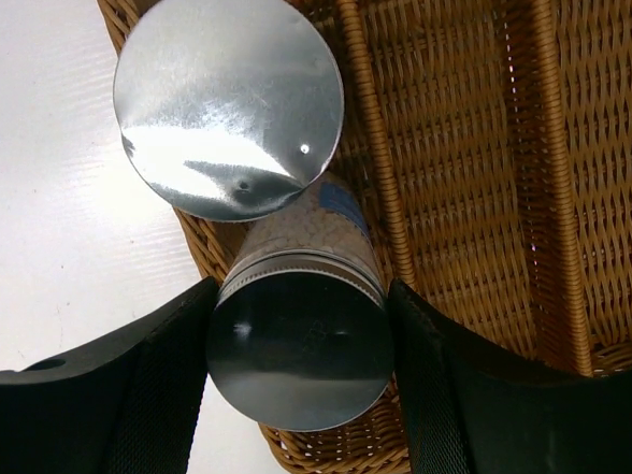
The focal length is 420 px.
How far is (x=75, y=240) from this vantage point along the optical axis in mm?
282

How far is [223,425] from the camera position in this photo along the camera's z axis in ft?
1.064

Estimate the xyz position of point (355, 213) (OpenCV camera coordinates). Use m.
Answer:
(0.017, -0.010, 0.181)

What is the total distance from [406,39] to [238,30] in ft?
0.533

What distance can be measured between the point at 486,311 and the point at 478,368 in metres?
0.231

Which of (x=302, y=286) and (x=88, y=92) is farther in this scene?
(x=88, y=92)

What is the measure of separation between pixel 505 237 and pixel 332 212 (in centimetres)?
15.4

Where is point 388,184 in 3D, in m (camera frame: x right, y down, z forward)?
(0.035, -0.026, 0.206)

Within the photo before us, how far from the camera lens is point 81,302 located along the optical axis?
0.968ft

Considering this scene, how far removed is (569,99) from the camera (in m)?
0.242

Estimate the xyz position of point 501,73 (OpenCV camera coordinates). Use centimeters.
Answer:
(10.5, -9.3, 23.6)

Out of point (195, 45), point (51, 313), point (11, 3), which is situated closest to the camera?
point (195, 45)

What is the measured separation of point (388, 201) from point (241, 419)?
0.705 ft

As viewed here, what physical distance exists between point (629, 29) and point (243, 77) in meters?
0.243

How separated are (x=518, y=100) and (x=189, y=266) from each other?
0.225 meters

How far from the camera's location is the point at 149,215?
27.6 centimetres

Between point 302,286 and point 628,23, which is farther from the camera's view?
point 628,23

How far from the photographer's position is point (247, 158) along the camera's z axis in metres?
0.107

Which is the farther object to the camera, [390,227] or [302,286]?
[390,227]

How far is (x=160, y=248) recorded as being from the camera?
28.2cm

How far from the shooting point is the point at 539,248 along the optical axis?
0.254 metres

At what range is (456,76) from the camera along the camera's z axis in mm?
239

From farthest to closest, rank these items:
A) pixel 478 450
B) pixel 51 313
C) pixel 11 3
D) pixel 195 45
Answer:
1. pixel 51 313
2. pixel 11 3
3. pixel 195 45
4. pixel 478 450
